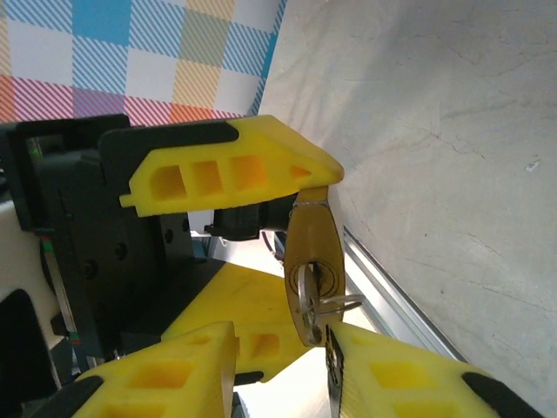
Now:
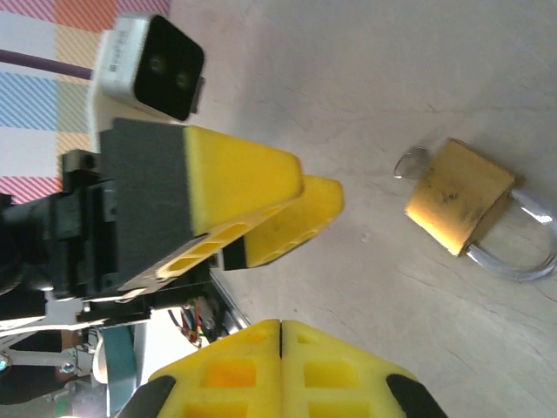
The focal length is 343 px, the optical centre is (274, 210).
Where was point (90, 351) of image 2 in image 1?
hidden
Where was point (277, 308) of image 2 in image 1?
[402, 233]
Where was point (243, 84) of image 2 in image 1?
[394, 18]
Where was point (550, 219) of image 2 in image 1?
out of view
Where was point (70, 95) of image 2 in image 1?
[194, 24]
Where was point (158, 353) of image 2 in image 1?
hidden
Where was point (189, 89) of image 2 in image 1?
moved
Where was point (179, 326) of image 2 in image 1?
[273, 251]
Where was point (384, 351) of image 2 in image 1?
[533, 270]
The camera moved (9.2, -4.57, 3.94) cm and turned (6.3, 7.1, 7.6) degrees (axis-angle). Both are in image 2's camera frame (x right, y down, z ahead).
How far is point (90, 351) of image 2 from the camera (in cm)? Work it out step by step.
Same point in image 1: hidden, so can't triangulate
Depth ~ 87.3 cm
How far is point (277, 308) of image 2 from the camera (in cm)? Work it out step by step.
Same point in image 1: (402, 233)
Lens distortion: small
Corrected for the turn = (402, 233) rotated by (-6.3, -7.1, -7.6) degrees = (361, 256)
Shift in x = 361 - 277 = 84 px
Pixels from centre = 361 - 274 = 87 px
Depth = (focal length * move right - pixels from centre * move ahead) / shift = (343 * 9.2 - 87 * 3.94) / 84 = (3155.6 - 342.78) / 84 = 2812.82 / 84 = 33.5 cm
